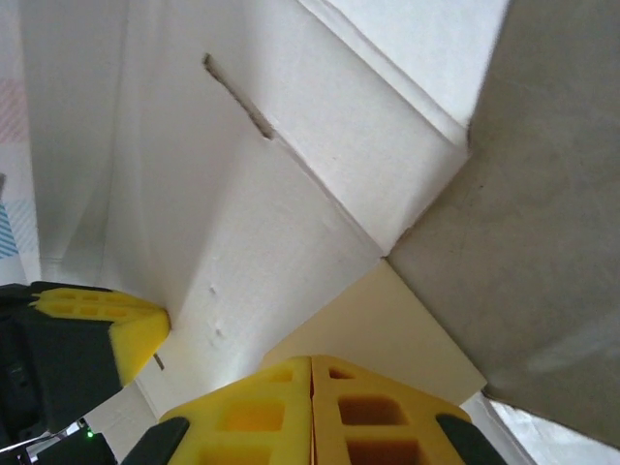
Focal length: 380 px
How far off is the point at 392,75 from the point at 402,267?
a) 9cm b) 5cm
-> b
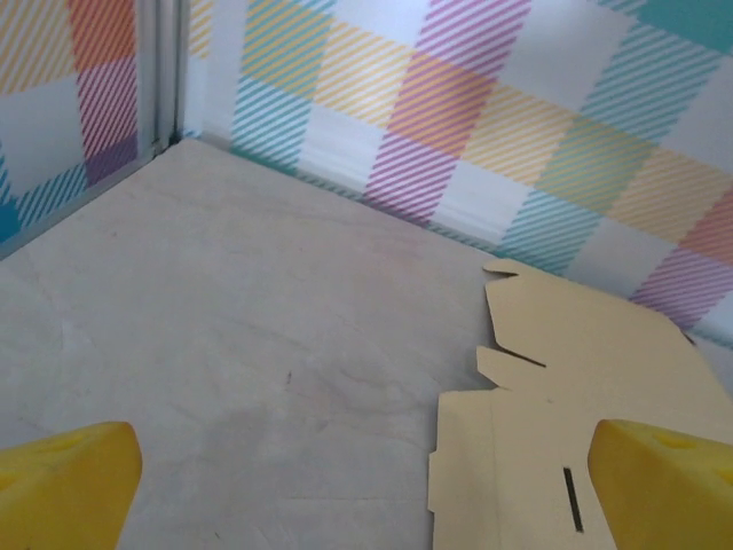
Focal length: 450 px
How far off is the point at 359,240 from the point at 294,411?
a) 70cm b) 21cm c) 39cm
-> b
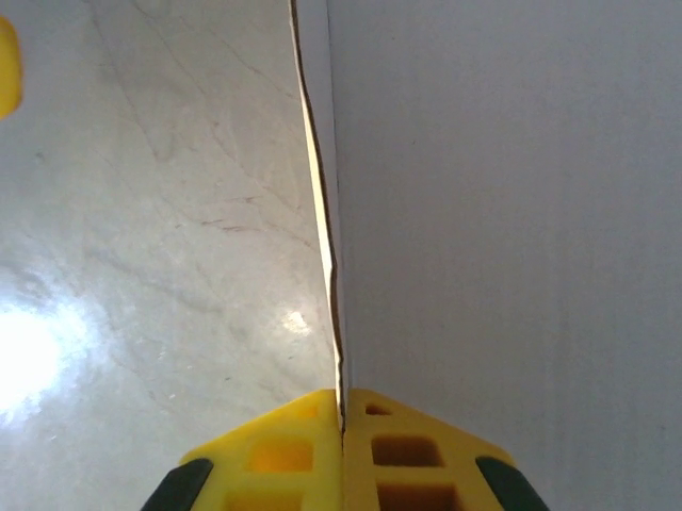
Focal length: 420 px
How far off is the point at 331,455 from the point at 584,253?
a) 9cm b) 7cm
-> b
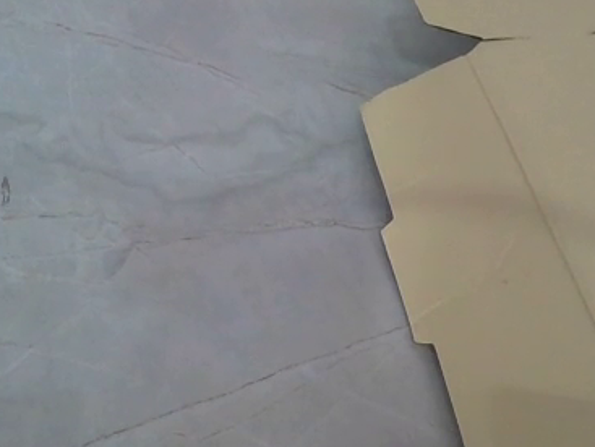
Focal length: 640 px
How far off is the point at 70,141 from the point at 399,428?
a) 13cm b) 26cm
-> a
